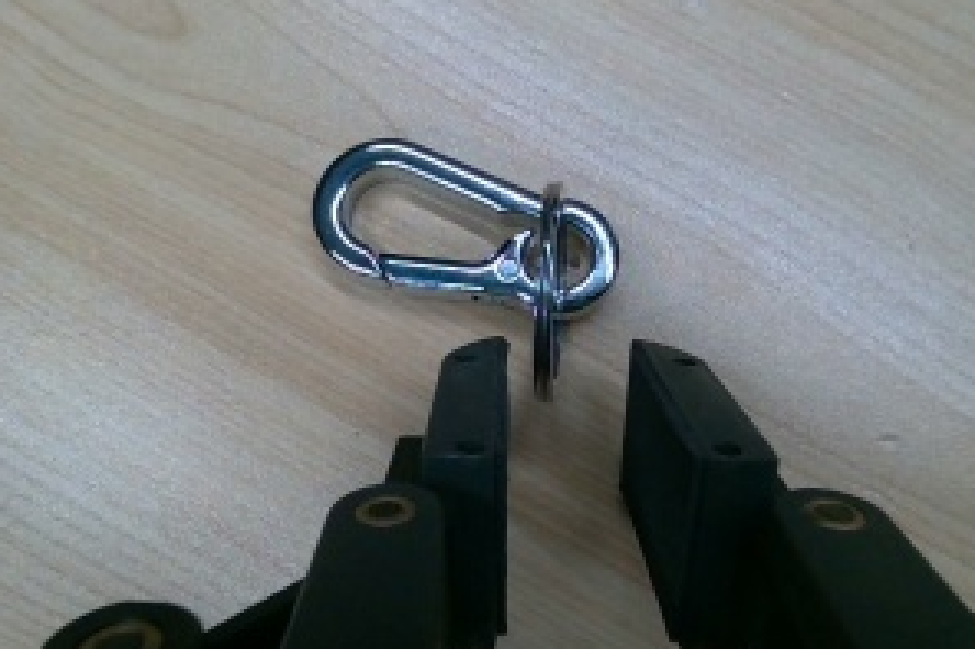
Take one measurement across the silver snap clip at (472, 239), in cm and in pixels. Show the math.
True span: about 4.5 cm
Opposite edges: (343, 154), (582, 312)
Apparent span = sqrt((582 - 343)^2 + (312 - 154)^2) = 287 px
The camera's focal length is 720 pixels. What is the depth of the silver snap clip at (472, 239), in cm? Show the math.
Distance = focal length * true span / apparent span = 720 * 4.5 / 287 = 11.3 cm
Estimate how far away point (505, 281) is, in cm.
11.1
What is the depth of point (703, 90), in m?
0.118
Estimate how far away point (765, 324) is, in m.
0.114
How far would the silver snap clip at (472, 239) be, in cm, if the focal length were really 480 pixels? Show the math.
Distance = focal length * true span / apparent span = 480 * 4.5 / 287 = 7.5 cm
